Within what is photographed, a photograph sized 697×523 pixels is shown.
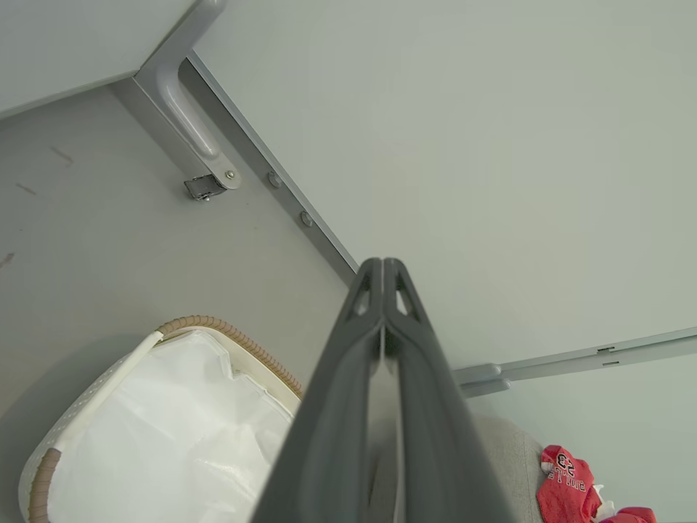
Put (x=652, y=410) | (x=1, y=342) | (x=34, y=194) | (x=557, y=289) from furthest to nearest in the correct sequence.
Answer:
(x=652, y=410) → (x=557, y=289) → (x=34, y=194) → (x=1, y=342)

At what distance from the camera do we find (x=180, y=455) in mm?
424

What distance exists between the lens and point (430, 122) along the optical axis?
0.555m

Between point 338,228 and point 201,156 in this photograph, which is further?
point 338,228

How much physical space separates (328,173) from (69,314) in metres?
0.442

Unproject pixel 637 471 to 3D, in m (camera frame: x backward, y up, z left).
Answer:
(-1.007, -0.650, -0.888)

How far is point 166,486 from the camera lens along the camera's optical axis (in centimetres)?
39.8

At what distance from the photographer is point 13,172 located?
42.3 centimetres

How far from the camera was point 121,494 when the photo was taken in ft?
1.170

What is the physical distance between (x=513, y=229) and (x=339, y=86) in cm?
39.8

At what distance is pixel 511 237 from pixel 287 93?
477mm

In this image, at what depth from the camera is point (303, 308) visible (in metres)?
0.735

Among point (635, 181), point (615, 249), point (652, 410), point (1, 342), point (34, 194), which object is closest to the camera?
point (1, 342)

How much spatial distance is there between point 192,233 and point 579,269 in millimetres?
703

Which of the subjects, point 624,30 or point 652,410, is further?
point 652,410

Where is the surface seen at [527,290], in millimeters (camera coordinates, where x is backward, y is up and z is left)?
(-711, -61, -374)

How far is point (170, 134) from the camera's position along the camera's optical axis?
1.890 feet

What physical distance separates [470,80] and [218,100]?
0.467 m

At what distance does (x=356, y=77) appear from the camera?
54.4 centimetres

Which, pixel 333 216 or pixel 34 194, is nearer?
pixel 34 194

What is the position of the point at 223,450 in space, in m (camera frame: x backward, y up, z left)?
(-0.463, -0.241, 0.159)

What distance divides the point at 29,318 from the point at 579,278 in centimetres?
84.7

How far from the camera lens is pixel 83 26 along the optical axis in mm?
320
